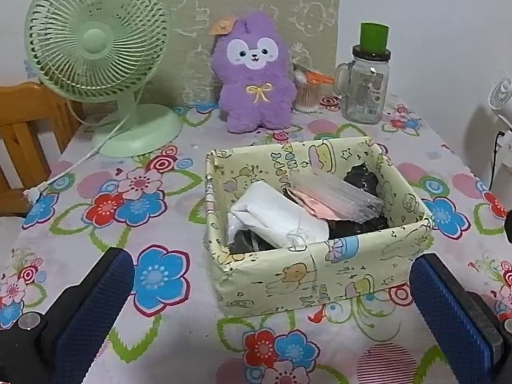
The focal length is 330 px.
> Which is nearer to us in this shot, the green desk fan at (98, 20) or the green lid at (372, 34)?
the green desk fan
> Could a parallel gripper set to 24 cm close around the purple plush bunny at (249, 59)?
yes
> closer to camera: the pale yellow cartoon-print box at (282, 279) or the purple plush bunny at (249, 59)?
the pale yellow cartoon-print box
